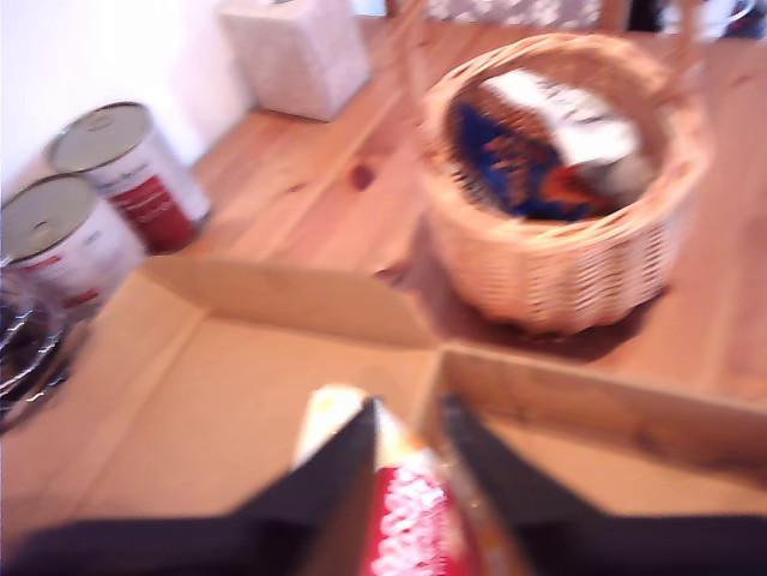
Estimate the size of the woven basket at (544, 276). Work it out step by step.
Actual size: about 23.1 cm
Edge pixels: (562, 33), (574, 332)
Apparent size = sqrt((574 - 562)^2 + (332 - 33)^2) = 299 px
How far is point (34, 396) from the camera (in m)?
0.362
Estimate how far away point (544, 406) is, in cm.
35.1
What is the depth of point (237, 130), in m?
0.681
